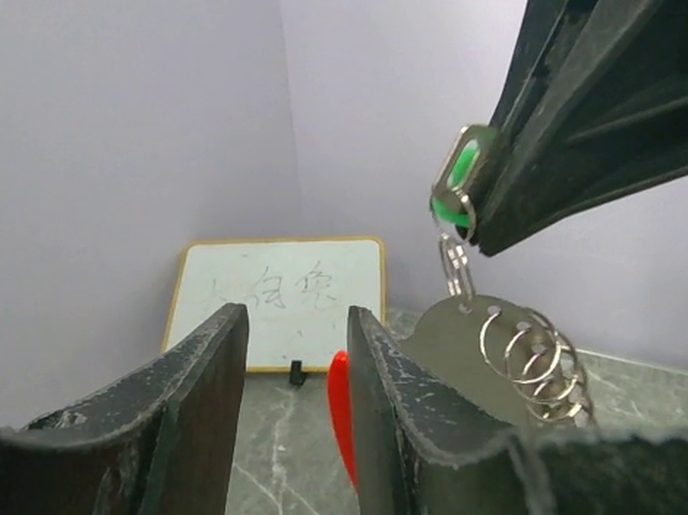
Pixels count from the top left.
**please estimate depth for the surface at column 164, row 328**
It's about 32.8in away.

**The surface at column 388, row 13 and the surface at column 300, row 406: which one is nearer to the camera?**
Looks like the surface at column 300, row 406.

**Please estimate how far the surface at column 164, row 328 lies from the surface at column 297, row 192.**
The distance is about 13.4in.

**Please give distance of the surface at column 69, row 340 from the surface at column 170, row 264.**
Best guess: 6.9in.

